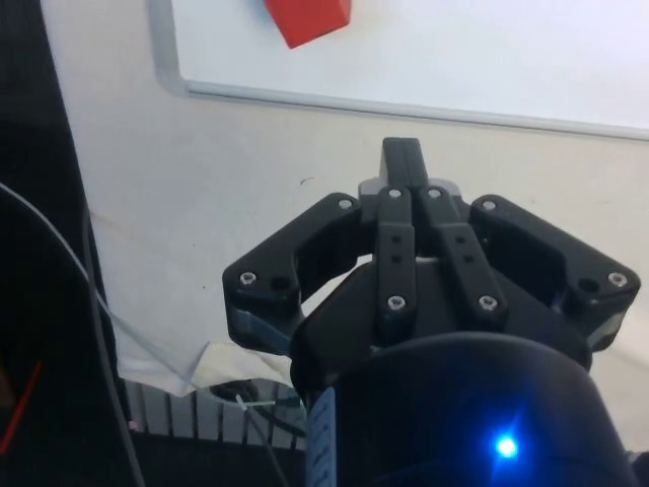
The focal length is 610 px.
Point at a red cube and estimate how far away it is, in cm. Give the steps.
Position in the image: (302, 20)
Edge pixels: (277, 24), (346, 24)
Apparent size = 346 - 277 = 69 px
True size ≈ 4.9 cm
Depth = focal length * true size / apparent size = 610 * 4.9 / 69 = 43.3 cm
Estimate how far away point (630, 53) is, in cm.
49.4
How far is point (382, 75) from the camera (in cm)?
52.3
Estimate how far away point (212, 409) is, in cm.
95.2
